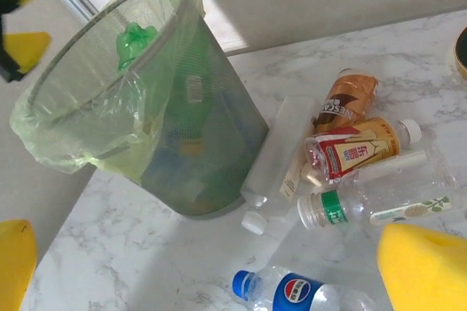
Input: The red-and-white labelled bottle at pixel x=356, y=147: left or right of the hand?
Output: right
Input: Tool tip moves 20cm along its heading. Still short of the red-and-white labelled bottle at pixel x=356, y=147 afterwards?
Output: yes
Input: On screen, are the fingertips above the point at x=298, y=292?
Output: yes
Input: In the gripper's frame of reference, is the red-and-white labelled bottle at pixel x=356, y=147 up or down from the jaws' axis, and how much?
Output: down: 13.6cm
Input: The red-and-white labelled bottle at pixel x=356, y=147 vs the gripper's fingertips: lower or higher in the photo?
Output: higher
